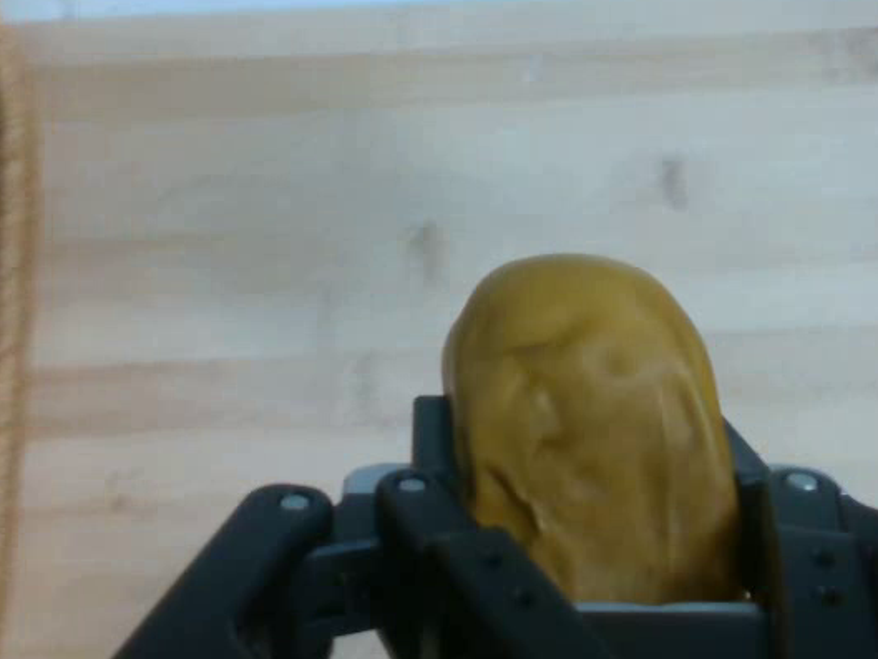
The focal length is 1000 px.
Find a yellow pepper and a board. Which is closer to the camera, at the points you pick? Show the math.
Yellow pepper: pixel (586, 425), depth: about 14.3 cm
Board: pixel (364, 203), depth: about 38.1 cm
Depths: 14.3 < 38.1
Closer to the camera: yellow pepper
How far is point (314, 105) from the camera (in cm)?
39.2
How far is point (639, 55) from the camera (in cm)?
40.1
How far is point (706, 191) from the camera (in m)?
0.386
